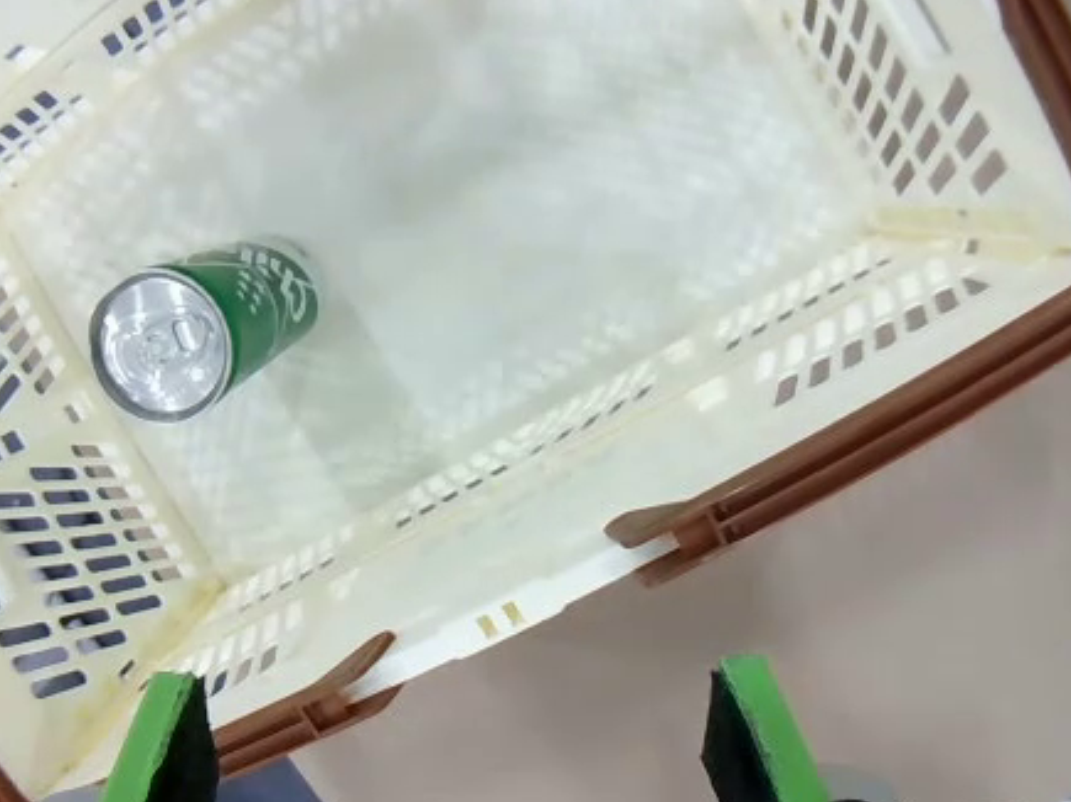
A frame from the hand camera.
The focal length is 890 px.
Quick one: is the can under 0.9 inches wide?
No.
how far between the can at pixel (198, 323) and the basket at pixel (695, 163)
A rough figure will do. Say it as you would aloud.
Nine inches.
